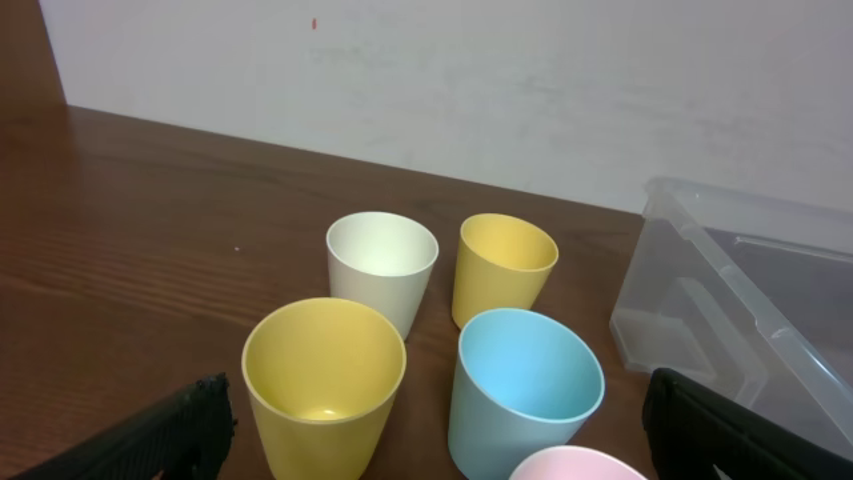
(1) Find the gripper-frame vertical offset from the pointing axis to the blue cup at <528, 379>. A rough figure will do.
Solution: The TCP, moving up or down in the end effector's frame to center on the blue cup at <528, 379>, needs to go 5 inches down.
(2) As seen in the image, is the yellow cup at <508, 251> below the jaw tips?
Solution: No.
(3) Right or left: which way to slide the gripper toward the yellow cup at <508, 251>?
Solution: Hmm, right.
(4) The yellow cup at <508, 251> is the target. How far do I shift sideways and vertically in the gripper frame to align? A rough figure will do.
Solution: The gripper should go 3 inches to the right and 4 inches down.
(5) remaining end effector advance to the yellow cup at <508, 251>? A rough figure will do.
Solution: I'd say 10 inches.
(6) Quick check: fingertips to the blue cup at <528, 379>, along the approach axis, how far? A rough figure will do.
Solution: 5 inches.
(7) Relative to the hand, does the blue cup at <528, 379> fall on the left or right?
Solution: The answer is right.
